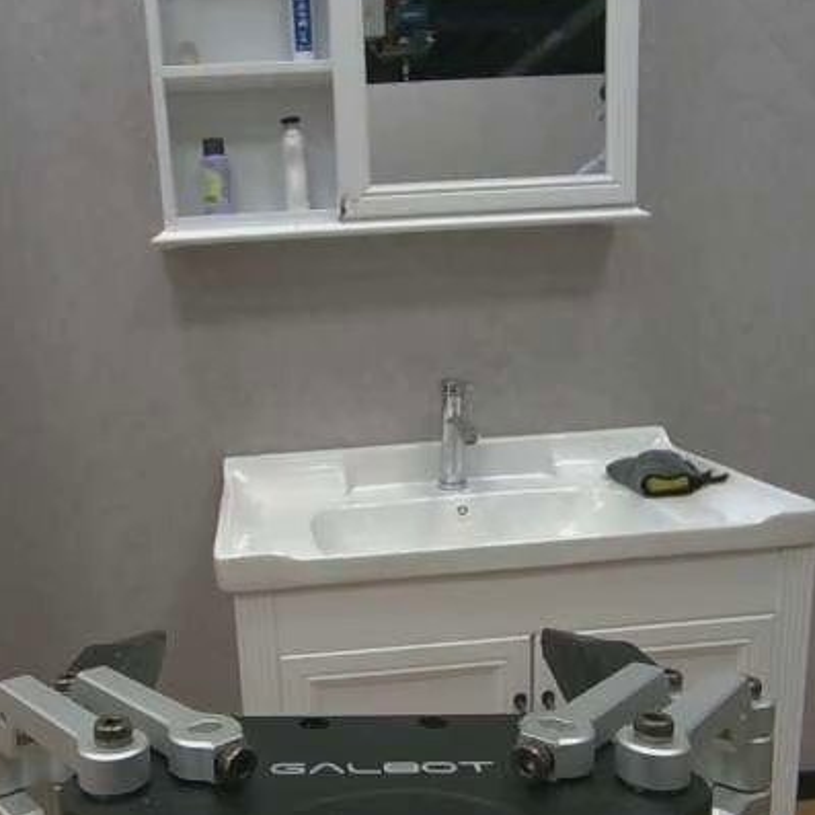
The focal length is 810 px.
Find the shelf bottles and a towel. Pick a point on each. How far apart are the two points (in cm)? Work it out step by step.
Shelf bottles: pixel (212, 175), depth: about 127.6 cm
Towel: pixel (657, 469), depth: about 129.0 cm
Offset in the image plane: about 85.0 cm
Depth offset = 129.0 - 127.6 = 1.4 cm
Straight-line distance = sqrt(offset in the image plane^2 + depth offset^2) = sqrt(85.0^2 + 1.4^2) = 85.0 cm
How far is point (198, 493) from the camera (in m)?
1.45
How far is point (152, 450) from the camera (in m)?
1.43
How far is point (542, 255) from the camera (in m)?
1.41
